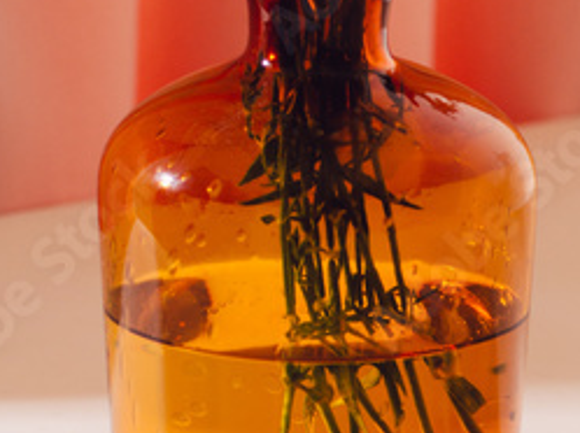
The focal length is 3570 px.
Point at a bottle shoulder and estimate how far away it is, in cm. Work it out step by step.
Location: (241, 103)
Edges: (110, 136), (515, 131)
Size in pixels = sqrt((515 - 110)**2 + (136 - 131)**2) = 405 px
Physical size ~ 14.2 cm
Distance from the camera = focal length * physical size / size in pixels = 3570 * 14.2 / 405 = 125.2 cm
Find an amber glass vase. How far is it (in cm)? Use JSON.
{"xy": [315, 308], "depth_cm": 123.7}
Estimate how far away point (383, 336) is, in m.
1.240
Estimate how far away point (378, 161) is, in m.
1.237
